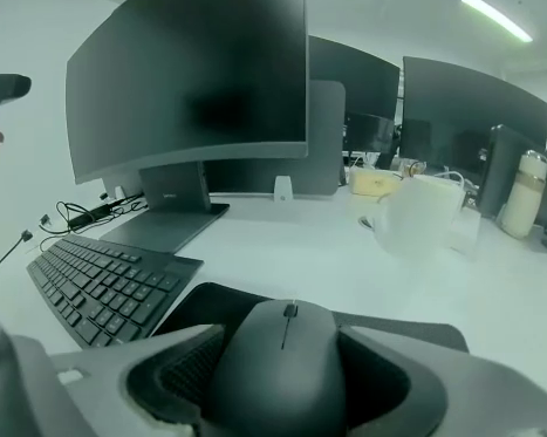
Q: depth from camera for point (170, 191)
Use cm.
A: about 32.9 centimetres
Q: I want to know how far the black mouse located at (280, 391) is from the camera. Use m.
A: about 0.058 metres
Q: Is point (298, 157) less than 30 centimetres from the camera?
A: yep
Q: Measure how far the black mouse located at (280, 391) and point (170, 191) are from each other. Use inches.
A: about 14.4 inches
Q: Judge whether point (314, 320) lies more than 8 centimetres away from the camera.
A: yep
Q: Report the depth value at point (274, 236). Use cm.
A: about 26.4 centimetres
